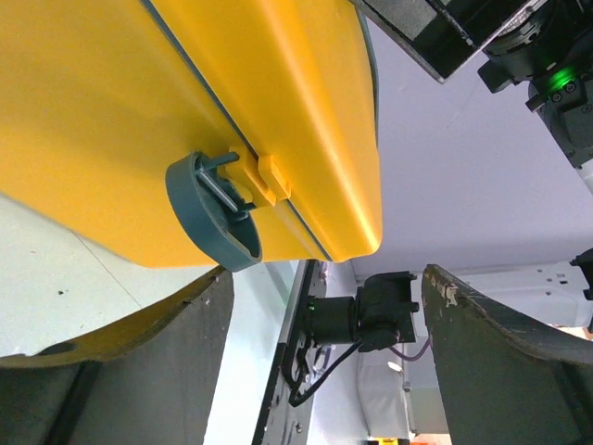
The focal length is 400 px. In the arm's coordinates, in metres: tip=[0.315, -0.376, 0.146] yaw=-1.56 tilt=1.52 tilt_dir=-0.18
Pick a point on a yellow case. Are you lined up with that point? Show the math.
Yellow case: pixel (93, 88)
Going straight down, the gripper lands at: (35, 305)
Gap right in the picture ≈ -0.075 m, after correcting for the viewing angle (in raw pixels, the point is right of the landing spot)
Gap up in the picture ≈ 0.035 m
Picture right, in the arm's axes = (cos(yaw), sin(yaw)) = (cos(-1.56), sin(-1.56)) = (0.011, -1.000)
Picture up, in the arm's axes = (-sin(yaw), cos(yaw)) = (1.000, 0.011)
Move = gap right * picture right + gap up * picture up = -0.075 * (0.011, -1.000) + 0.035 * (1.000, 0.011) = (0.034, 0.075) m
Target = tip + move = (0.315, -0.376) + (0.034, 0.075) = (0.349, -0.301) m
Distance to move = sqrt(0.034^2 + 0.075^2) = 0.082 m
Lined up (within 0.02 m)? 0.082 >= 0.02, so no
